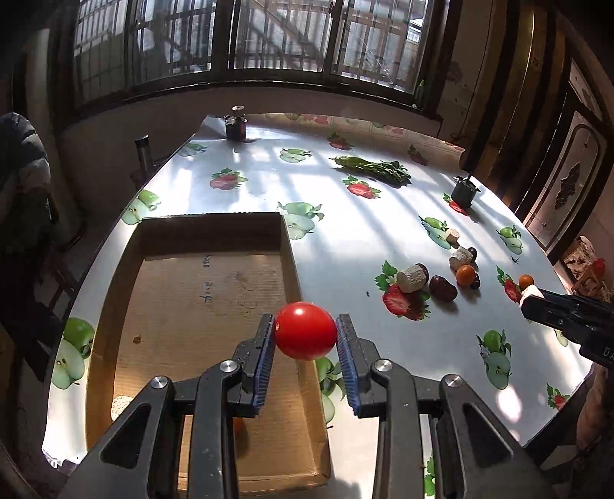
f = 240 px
(1) The red cherry tomato at pixel (306, 329) is the destination. Which way should the shallow cardboard box at pixel (160, 324) be pushed: left or right?
Solution: right
(2) If the shallow cardboard box at pixel (160, 324) stays put, does the red cherry tomato at pixel (306, 329) need a nudge closer to the camera or farther from the camera to meet it?
Solution: farther
(3) if the fingers only open to 5 cm, is the red cherry tomato at pixel (306, 329) narrow enough for them? Answer yes or no.
Solution: yes
